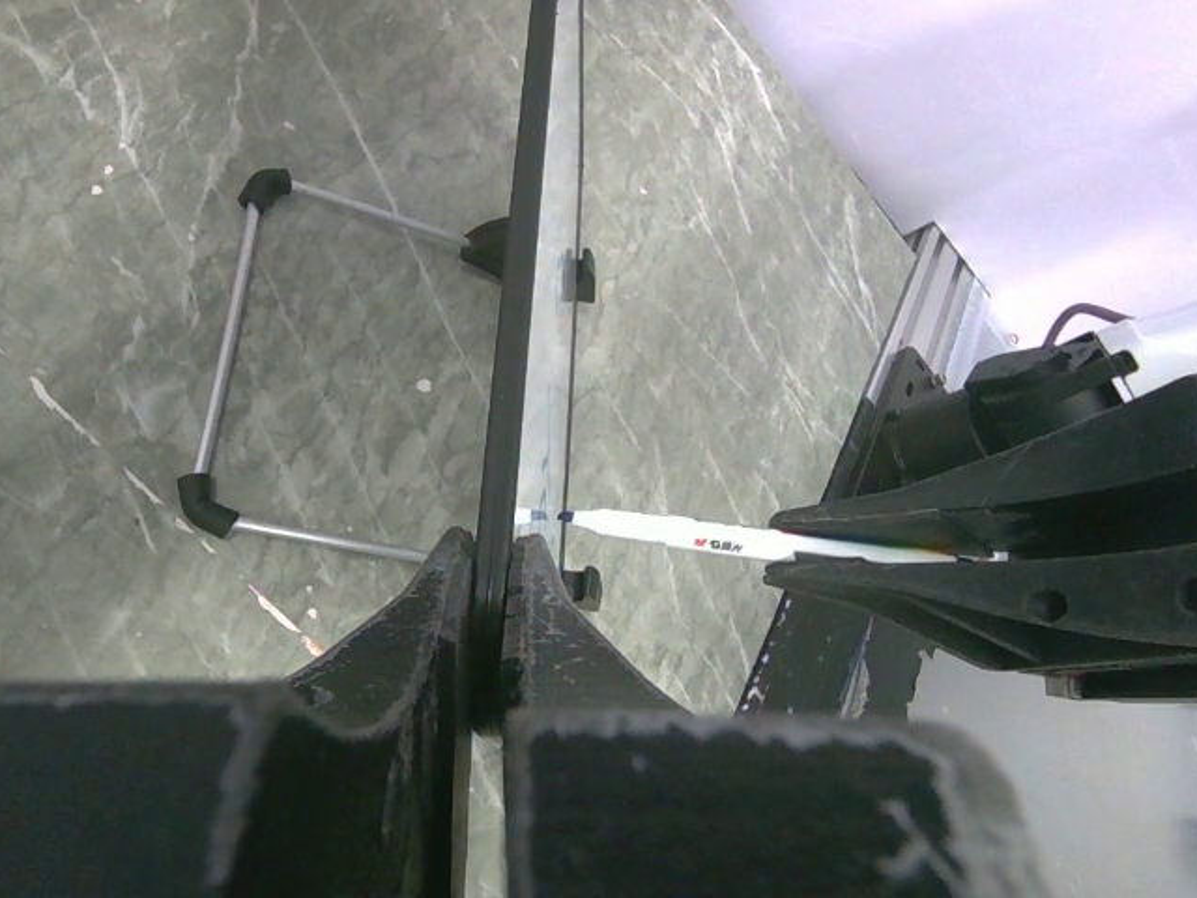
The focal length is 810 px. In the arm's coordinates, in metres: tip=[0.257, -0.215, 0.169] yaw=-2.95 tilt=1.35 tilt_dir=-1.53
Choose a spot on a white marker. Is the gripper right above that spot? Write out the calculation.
White marker: at (762, 543)
Going straight down, the gripper lands at: (244, 663)
Gap right in the picture ~ 0.115 m
Gap up in the picture ~ 0.031 m
Picture right, in the arm's axes = (cos(yaw), sin(yaw)) = (cos(-2.95), sin(-2.95)) = (-0.982, -0.190)
Picture up, in the arm's axes = (-sin(yaw), cos(yaw)) = (0.190, -0.982)
Move = gap right * picture right + gap up * picture up = 0.115 * (-0.982, -0.190) + 0.031 * (0.190, -0.982) = (-0.107, -0.052) m
Goal = tip + move = (0.257, -0.215) + (-0.107, -0.052) = (0.150, -0.267) m
Length of the move = sqrt((-0.107)**2 + (-0.052)**2) = 0.119 m
Lined up (within 0.02 m)? 0.119 >= 0.02, so no
